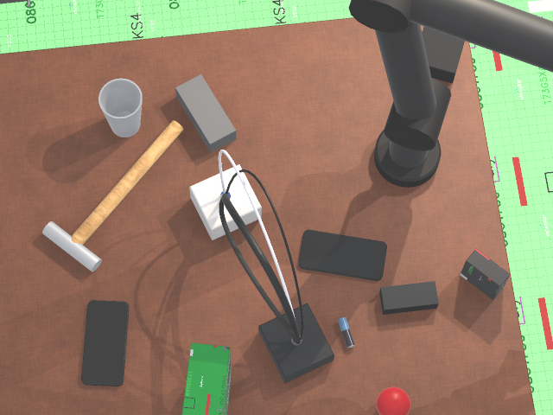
What distance separates the cup at pixel (122, 106) from the camera (cm)? 275 cm
If I'm looking through this camera, how far away is the battery at pixel (346, 332) (cm)? 263 cm
Tell me the distance from the camera to the block at pixel (206, 113). In cm, please. 273 cm
depth of the spot at pixel (262, 255)
In cm, please. 246 cm
Find the depth of the spot at pixel (267, 169). In cm, please. 274 cm
What is the distance between the camera and the spot at pixel (110, 360) (cm)? 261 cm
